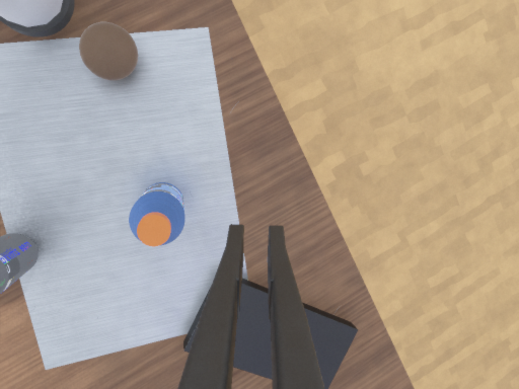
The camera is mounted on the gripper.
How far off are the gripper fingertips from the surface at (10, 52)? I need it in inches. 16.5 inches
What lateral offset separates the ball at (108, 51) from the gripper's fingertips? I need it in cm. 16.3 centimeters to the left
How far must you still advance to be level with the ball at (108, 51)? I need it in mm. 257 millimeters
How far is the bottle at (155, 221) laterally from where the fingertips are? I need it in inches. 3.7 inches to the left
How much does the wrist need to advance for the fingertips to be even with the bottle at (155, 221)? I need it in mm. 130 millimeters
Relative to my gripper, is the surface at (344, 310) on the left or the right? Right
